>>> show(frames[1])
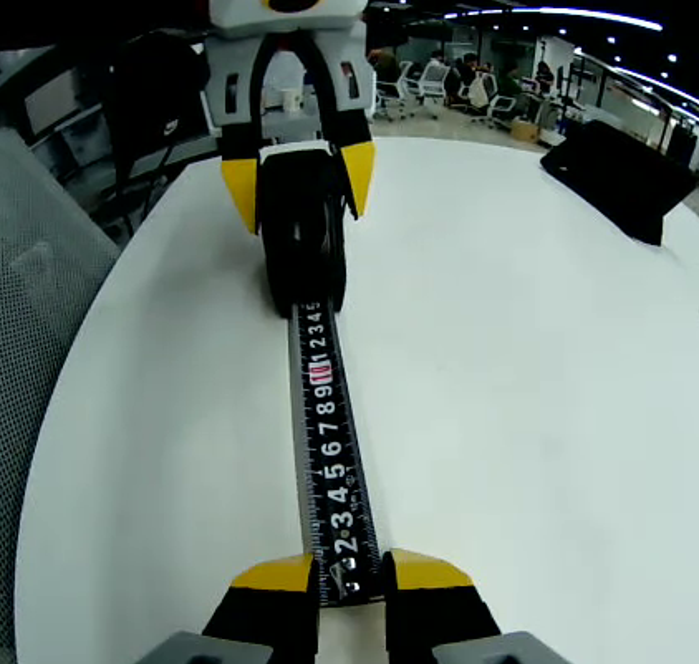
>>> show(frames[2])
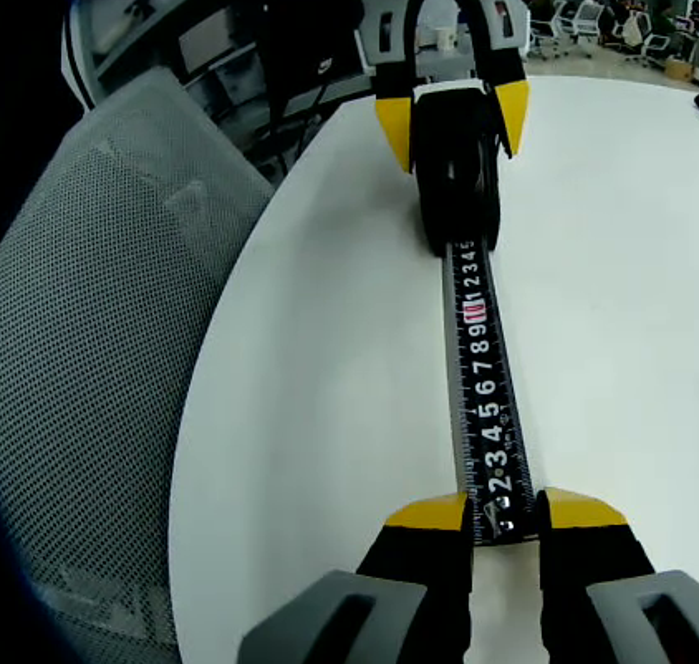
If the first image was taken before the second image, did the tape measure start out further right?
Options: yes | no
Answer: no
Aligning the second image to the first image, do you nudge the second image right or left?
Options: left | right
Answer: left
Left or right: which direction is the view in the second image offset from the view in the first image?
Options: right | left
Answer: left
